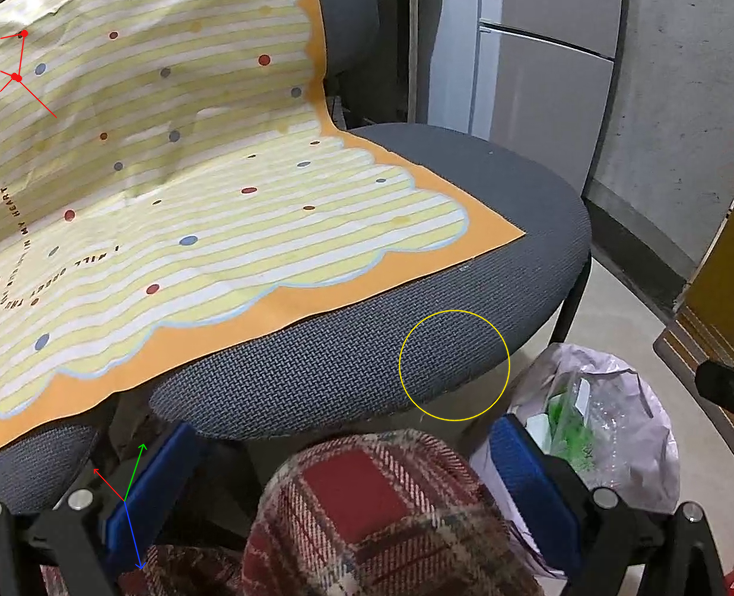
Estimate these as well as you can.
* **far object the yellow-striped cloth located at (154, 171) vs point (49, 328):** yellow-striped cloth located at (154, 171)
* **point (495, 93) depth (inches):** 21.7
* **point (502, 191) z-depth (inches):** 12.2
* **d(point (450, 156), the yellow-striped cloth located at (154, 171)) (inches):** 13.7
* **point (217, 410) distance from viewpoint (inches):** 6.4
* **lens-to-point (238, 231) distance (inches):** 10.6
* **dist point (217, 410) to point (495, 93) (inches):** 25.5
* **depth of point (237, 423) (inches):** 6.4
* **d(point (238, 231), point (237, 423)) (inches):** 6.3
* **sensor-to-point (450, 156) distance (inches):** 14.5
